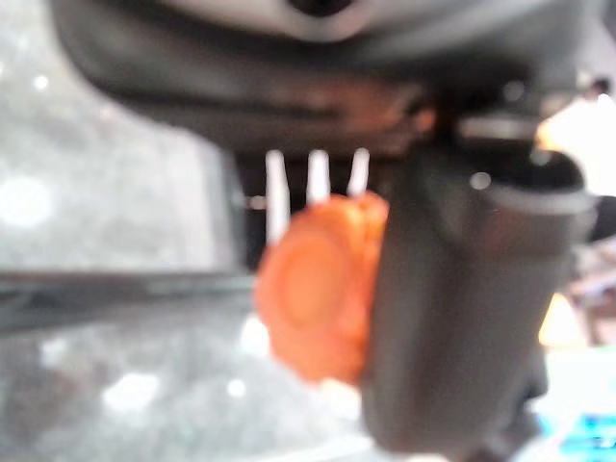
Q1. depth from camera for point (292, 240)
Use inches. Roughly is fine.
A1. 5

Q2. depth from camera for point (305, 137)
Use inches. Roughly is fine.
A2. 3

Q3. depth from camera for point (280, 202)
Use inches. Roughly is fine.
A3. 6

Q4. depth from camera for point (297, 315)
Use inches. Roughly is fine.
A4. 4

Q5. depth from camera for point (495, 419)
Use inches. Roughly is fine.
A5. 3

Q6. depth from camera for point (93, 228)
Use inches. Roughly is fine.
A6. 20

